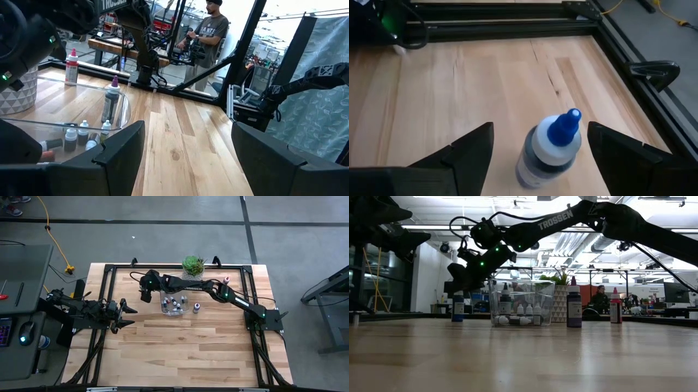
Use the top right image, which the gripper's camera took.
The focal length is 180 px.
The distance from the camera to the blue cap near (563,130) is 9.1 centimeters.
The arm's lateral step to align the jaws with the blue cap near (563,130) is 0.9 centimeters to the right.
